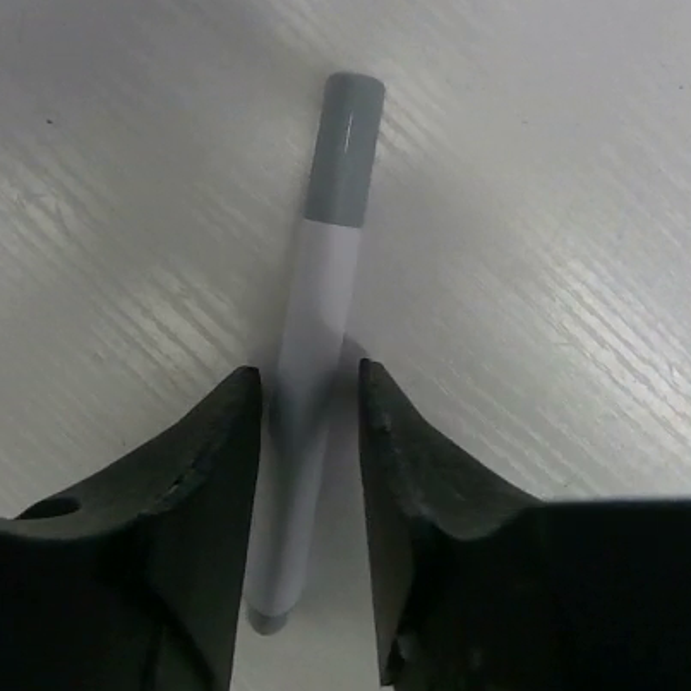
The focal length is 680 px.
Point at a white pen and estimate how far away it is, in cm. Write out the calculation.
Pixel: (292, 455)
Edges: (263, 631), (355, 75)
Size in the image = √((355 − 263)² + (631 − 75)²) = 564 px
Actual size ≈ 12.6 cm
Depth = focal length × actual size / size in the image = 680 × 12.6 / 564 = 15.2 cm
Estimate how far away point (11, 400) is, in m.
0.153
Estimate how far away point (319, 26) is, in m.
0.141
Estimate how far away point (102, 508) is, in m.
0.074
